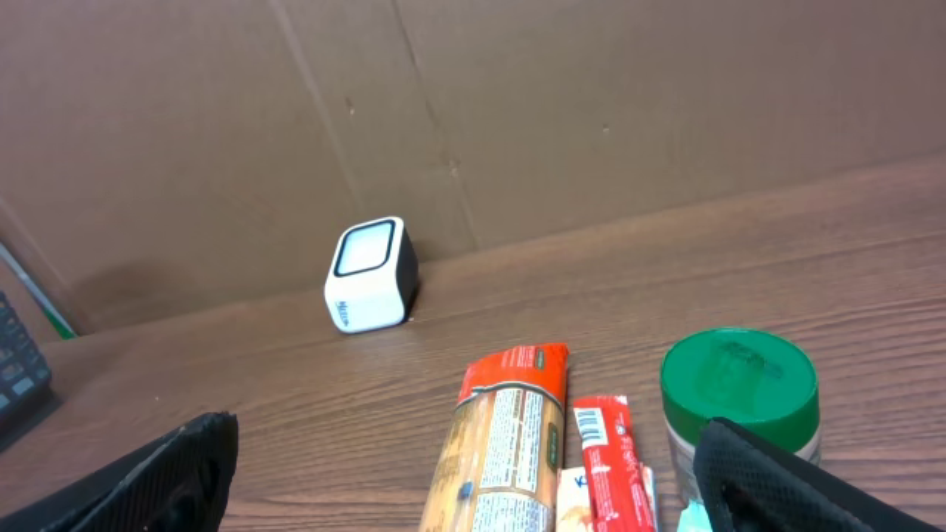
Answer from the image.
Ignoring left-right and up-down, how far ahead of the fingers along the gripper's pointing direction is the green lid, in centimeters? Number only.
11.0
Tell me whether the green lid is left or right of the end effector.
right
